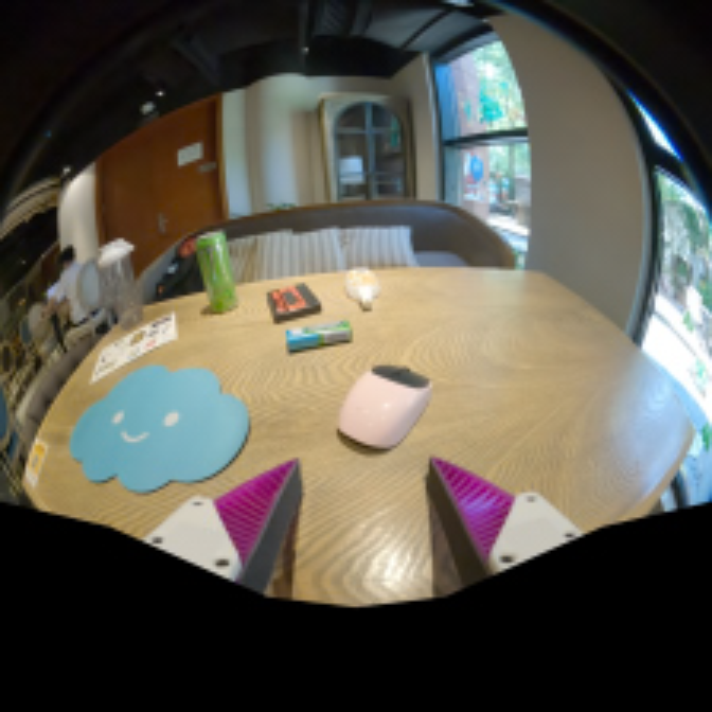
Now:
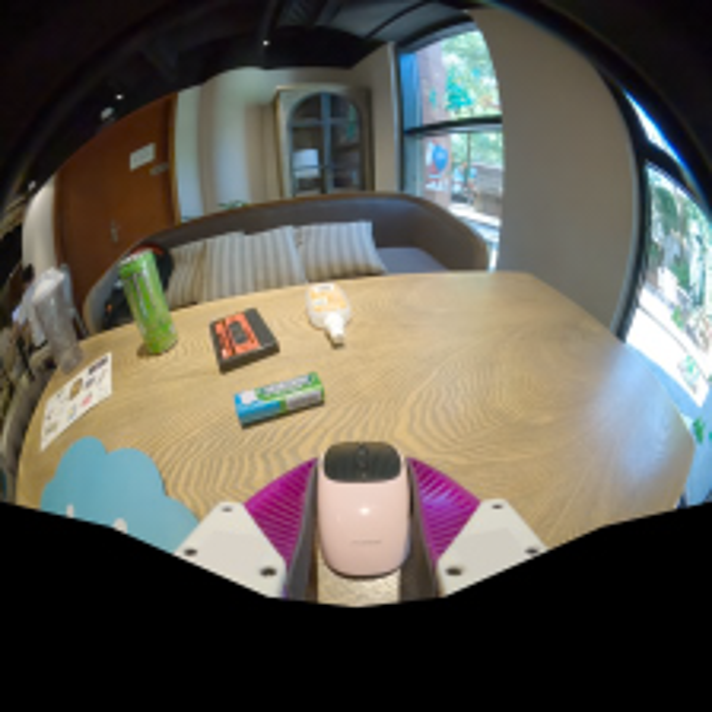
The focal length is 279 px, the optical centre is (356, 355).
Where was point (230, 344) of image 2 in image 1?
[284, 304]
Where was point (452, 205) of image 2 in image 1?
[493, 216]
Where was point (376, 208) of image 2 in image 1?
[415, 214]
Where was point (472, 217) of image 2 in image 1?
[505, 227]
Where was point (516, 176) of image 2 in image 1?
[543, 186]
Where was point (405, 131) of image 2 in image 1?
[444, 142]
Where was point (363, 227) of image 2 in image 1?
[403, 232]
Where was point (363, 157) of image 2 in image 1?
[406, 166]
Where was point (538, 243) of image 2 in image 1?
[562, 250]
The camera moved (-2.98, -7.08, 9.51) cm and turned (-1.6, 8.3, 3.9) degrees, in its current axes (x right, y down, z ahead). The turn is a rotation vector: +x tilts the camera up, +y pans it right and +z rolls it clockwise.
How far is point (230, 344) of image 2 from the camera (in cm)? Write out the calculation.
Match in image 1: (284, 304)
Lens distortion: too large to triangulate
Depth ≈ 32.0 cm
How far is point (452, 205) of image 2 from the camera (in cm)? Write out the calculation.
Match in image 1: (493, 216)
Lens distortion: too large to triangulate
Depth ≈ 159.0 cm
